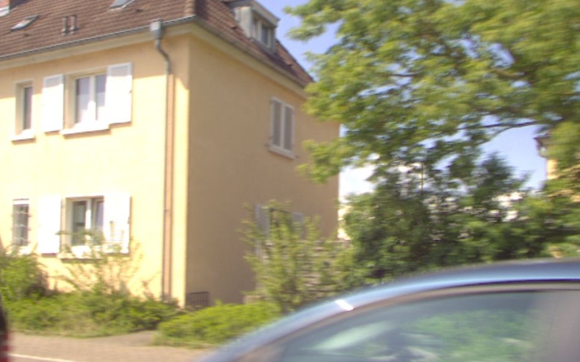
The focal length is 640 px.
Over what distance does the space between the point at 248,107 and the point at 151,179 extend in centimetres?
340

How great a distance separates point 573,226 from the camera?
9.79 meters

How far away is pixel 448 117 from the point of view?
8.41m

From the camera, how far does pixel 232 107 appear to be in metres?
15.7

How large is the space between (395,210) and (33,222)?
9338 millimetres

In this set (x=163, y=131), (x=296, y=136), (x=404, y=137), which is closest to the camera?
(x=404, y=137)

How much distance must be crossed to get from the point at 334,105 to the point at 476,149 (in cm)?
280

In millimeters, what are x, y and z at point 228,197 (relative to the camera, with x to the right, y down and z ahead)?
(-1489, 394, 15448)

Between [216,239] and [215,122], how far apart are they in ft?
8.47

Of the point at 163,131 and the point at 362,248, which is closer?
the point at 362,248

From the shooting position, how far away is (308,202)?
19.5m

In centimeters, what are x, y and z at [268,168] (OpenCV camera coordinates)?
(-59, -32, 1728)

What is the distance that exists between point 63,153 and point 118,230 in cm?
261

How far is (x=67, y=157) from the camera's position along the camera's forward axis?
50.9ft

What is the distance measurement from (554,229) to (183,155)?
7.58 meters

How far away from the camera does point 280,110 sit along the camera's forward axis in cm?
1794

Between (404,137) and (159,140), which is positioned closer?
(404,137)

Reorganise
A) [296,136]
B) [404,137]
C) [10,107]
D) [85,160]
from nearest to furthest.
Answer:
[404,137], [85,160], [10,107], [296,136]

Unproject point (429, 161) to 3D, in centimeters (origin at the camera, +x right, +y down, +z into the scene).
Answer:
(263, -34, 1244)

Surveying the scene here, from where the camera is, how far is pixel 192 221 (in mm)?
14014

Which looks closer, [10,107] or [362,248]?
[362,248]

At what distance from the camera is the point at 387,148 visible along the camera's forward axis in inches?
497

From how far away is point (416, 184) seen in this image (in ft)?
37.7
